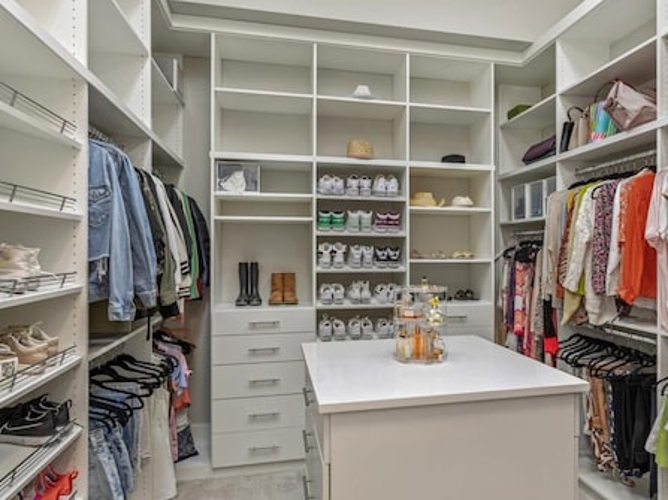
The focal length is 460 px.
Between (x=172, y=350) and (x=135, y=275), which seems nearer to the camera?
(x=135, y=275)

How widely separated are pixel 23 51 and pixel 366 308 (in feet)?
7.48

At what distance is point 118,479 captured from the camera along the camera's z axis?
1854 mm

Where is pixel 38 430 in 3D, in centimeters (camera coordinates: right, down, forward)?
(-89, 55, 152)

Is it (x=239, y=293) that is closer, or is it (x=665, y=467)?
(x=665, y=467)

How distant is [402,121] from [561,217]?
1.27 m

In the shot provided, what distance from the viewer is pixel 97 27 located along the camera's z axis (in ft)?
7.17

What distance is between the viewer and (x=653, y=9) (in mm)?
2384

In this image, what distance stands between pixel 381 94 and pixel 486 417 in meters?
2.79

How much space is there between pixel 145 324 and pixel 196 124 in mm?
1592

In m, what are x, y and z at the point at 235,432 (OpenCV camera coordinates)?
(-0.59, 1.11, 2.88)

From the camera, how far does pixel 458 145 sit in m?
3.65

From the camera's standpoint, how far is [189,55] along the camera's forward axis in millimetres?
3402

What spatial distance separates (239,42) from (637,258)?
2664 mm

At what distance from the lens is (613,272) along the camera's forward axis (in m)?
2.18

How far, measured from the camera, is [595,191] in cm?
233

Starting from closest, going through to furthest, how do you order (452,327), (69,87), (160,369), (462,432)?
(462,432), (69,87), (160,369), (452,327)

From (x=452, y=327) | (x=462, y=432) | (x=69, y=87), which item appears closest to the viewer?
(x=462, y=432)

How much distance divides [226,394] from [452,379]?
1.82m

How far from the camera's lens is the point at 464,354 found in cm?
184

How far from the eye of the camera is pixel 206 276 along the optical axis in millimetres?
3054

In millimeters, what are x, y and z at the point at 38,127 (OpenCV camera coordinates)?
(-826, -345, 1413)
